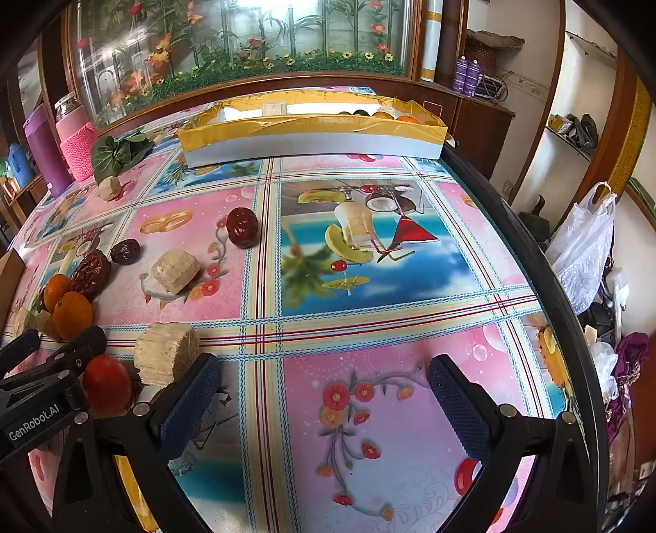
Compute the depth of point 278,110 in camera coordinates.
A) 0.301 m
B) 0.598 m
A
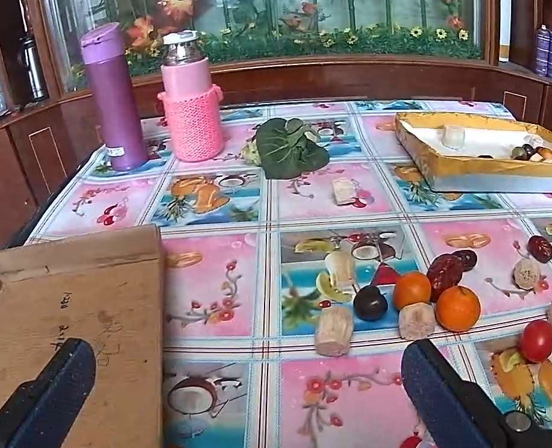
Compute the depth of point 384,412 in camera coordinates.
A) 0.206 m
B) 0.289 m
A
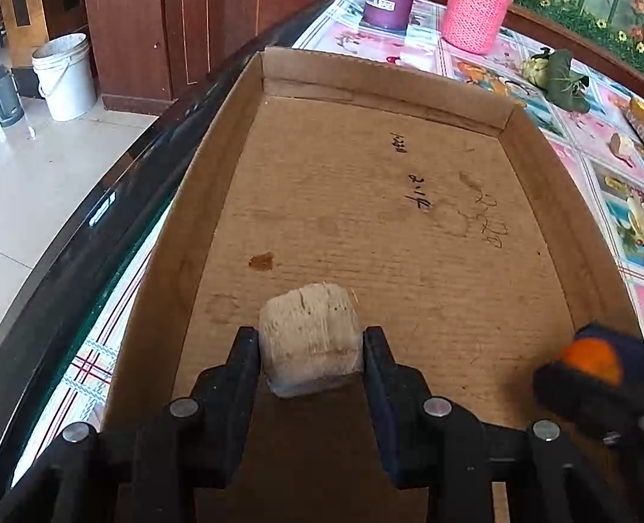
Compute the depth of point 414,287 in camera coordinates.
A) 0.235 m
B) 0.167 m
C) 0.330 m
B
